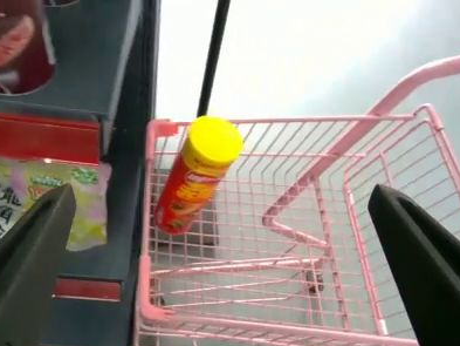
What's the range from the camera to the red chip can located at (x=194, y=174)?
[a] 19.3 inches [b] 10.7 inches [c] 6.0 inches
a
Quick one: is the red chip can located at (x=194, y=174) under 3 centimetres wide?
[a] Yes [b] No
b
